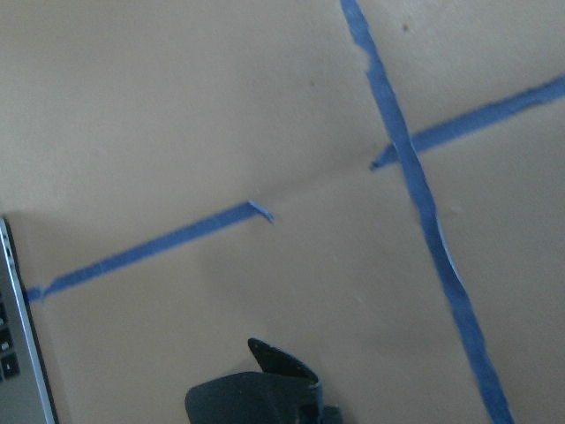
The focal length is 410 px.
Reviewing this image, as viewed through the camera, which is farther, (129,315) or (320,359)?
(129,315)

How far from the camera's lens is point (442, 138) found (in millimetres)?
202

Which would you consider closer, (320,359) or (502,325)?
(502,325)

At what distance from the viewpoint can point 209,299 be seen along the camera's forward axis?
24.5 centimetres

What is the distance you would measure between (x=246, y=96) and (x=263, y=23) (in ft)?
0.146

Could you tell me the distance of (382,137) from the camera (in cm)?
21.3

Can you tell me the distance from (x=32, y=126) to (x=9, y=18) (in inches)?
3.90

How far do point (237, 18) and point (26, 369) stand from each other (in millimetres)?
284

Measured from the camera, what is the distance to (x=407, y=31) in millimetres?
211

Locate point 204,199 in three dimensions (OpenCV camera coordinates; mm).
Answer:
(-48, -7, 250)

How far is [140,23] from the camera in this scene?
0.278 m

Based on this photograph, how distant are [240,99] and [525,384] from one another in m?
0.208

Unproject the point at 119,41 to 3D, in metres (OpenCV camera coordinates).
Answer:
(-0.114, -0.118, 0.285)

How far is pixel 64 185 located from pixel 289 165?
6.88 inches

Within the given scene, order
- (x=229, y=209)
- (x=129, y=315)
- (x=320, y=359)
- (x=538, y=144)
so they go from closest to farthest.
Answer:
(x=538, y=144) → (x=320, y=359) → (x=229, y=209) → (x=129, y=315)

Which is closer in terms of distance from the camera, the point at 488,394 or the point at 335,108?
the point at 488,394

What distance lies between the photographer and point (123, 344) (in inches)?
10.59

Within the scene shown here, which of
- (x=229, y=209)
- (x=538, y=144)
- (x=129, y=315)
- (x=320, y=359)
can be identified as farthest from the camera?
(x=129, y=315)

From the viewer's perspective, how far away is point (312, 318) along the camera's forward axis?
0.222 m

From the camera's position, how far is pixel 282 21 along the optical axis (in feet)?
0.781

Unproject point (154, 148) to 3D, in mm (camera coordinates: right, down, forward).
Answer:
(-84, -40, 267)

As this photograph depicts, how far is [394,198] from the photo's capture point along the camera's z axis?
0.689 ft

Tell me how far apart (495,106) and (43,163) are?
0.303 meters
